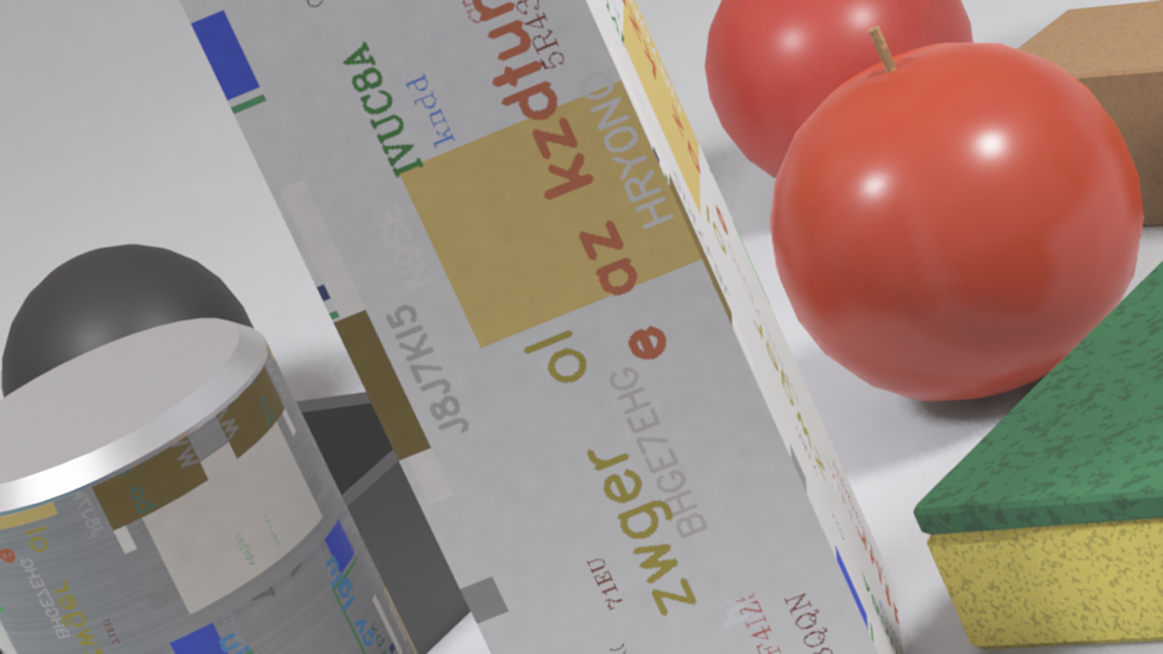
Please tell me whether the surface at (755, 542) or the surface at (1017, 39) is farther from the camera.
the surface at (1017, 39)
Please tell me whether the surface at (176, 14) or the surface at (837, 36) is farther from the camera.
the surface at (176, 14)
Please tell me whether the surface at (882, 558) or the surface at (977, 34) is farther from the camera.
the surface at (977, 34)
